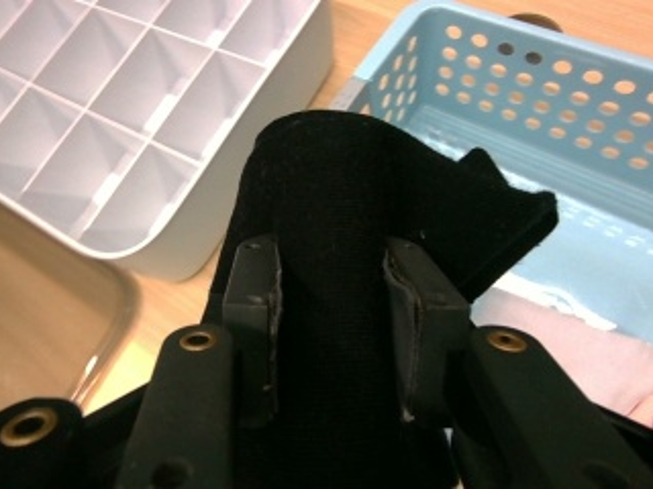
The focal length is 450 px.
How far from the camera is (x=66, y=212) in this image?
1.011 ft

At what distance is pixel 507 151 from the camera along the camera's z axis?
0.988 feet

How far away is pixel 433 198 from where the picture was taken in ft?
0.412

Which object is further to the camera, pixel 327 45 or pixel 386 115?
pixel 327 45

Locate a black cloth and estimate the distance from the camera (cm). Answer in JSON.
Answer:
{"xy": [366, 192], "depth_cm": 11.4}

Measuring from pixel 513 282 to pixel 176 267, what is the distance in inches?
8.07

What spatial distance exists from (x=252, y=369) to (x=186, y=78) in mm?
334

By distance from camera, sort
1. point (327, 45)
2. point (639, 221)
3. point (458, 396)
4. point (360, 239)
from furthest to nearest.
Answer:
point (327, 45) → point (639, 221) → point (360, 239) → point (458, 396)

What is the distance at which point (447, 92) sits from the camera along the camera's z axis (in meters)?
0.299

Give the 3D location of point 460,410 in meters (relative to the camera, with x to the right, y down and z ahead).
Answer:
(0.021, 0.027, 0.073)

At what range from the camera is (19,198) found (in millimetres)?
269

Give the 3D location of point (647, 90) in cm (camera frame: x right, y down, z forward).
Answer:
(15.5, -7.5, 22.8)

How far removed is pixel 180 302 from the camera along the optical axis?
0.296 meters

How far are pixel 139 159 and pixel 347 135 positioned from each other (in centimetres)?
19.5

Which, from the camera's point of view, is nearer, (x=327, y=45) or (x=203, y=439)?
(x=203, y=439)

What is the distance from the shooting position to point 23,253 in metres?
0.326

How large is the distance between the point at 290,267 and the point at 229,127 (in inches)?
6.71

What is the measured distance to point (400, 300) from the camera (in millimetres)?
85
